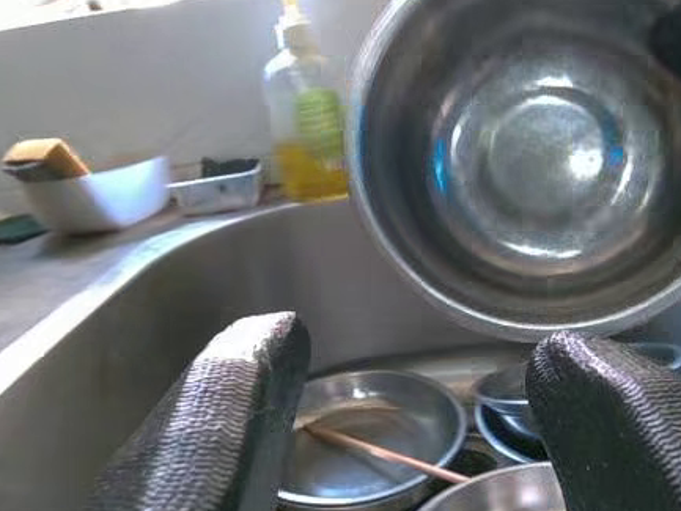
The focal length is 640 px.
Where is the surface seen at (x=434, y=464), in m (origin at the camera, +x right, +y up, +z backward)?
(0.072, -0.161, -0.482)

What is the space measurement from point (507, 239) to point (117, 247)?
0.380 meters

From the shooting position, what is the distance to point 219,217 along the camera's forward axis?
1.892 ft

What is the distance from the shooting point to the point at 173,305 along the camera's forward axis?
49.7 centimetres

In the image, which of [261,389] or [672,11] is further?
[672,11]

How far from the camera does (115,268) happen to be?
1.589 ft

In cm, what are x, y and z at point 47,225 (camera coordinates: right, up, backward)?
(-26.3, 2.7, -58.8)

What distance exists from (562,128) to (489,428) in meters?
0.291

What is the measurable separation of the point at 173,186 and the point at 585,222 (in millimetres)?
408

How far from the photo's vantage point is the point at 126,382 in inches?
16.54

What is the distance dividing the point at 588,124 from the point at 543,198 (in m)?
0.035

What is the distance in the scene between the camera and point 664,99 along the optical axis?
237 millimetres

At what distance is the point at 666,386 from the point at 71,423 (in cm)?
35.2

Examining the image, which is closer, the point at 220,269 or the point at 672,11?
the point at 672,11

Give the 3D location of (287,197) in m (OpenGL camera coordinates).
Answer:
(-0.050, 0.054, -0.601)

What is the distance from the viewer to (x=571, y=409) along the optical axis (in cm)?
8.6

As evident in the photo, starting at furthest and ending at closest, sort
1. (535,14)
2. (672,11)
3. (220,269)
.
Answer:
(220,269), (535,14), (672,11)

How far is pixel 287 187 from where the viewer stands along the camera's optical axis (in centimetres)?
59.6

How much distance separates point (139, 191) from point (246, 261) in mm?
116

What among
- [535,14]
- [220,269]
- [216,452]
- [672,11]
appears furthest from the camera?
[220,269]

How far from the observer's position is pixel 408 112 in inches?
9.99

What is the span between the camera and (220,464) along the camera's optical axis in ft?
0.201

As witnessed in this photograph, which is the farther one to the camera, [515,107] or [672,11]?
[515,107]
